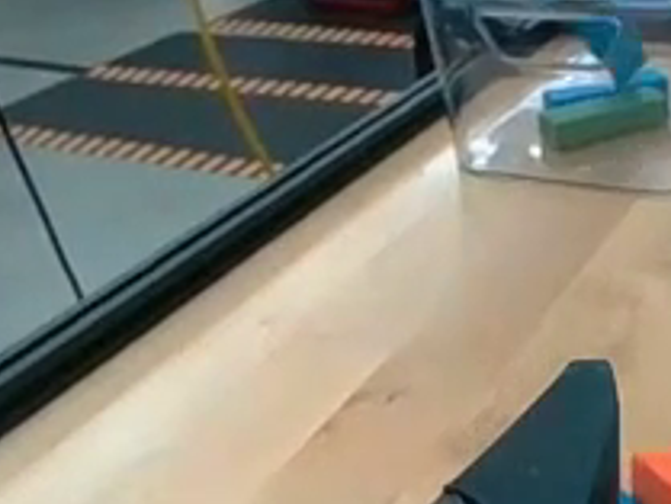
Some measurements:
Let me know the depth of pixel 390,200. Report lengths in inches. The camera is 21.9 in from pixel 390,200.
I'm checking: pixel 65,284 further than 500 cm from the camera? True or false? False
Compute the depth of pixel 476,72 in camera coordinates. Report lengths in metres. I'd say 0.539 m.
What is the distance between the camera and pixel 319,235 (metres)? That's 0.533 m.
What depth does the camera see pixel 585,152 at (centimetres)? Around 54.3 cm.
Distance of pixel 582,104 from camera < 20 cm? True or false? False
